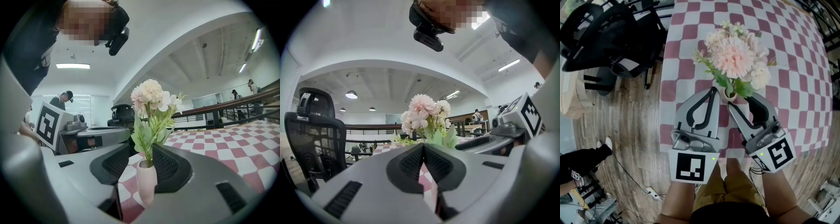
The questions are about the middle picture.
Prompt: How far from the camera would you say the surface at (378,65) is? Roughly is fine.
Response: 3 feet

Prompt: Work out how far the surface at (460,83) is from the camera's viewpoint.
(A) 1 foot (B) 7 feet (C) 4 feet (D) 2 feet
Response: (B)

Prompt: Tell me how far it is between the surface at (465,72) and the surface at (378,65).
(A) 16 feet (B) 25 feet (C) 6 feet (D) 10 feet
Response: (D)

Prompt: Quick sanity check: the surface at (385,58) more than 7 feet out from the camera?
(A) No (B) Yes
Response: (A)

